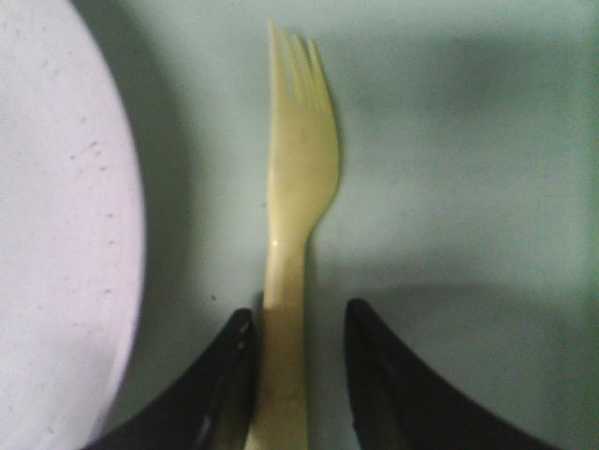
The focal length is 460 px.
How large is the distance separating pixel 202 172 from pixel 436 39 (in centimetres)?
7.5

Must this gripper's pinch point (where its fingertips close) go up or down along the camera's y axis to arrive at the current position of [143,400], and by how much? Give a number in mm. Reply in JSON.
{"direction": "down", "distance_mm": 19}

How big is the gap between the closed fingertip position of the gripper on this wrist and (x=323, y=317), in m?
0.011

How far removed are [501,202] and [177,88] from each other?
3.76 inches

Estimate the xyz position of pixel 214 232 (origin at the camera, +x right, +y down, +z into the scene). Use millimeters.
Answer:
(-23, 5, 129)

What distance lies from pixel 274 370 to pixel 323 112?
7.0cm

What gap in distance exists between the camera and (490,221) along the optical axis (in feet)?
0.409

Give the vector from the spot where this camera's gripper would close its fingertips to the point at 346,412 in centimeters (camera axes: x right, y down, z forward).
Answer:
(1.0, 2.1, 0.7)

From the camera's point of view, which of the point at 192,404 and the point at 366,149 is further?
the point at 366,149

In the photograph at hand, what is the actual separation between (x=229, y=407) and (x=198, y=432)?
0.040 ft

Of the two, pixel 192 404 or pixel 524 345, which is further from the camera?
pixel 524 345

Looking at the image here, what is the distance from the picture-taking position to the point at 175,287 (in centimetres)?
12.9

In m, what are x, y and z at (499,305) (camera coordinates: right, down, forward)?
(0.054, 0.024, 0.123)

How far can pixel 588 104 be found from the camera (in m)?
0.124

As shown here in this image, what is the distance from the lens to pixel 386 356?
0.086 meters

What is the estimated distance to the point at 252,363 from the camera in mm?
98

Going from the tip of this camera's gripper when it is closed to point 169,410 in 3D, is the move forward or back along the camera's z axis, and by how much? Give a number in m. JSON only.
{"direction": "back", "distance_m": 0.045}

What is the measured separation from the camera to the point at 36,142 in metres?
0.133

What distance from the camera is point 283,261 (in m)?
0.123

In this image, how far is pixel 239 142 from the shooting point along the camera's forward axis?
13.1 cm

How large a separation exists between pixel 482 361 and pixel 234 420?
0.072 m

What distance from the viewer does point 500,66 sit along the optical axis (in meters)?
0.128

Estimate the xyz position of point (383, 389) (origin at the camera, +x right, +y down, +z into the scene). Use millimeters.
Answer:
(14, 29, 77)
